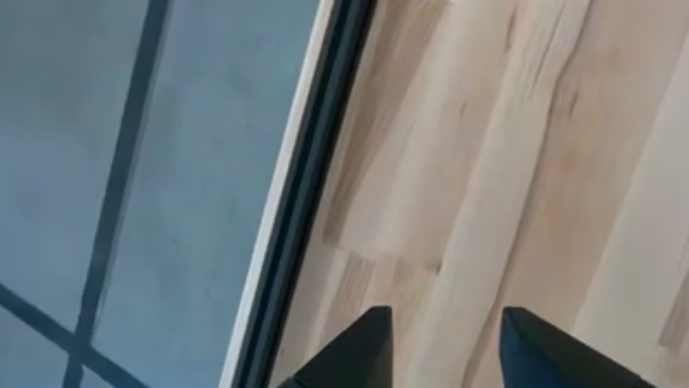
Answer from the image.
Estimate depth: the spot at (275, 340). [m]
0.42

Distance of the spot at (73, 375) from the lens in m?
1.92

How much more depth does the spot at (145, 18) have than the spot at (456, 199) in m?
1.37

Given the spot at (301, 100) and the spot at (44, 23), return the one closer to the camera.
spot at (301, 100)

From the viewpoint of this shot, is the spot at (71, 195) under 1.1 meters away?
no

Distance from the spot at (73, 375) to the spot at (301, 100) in m?
1.88

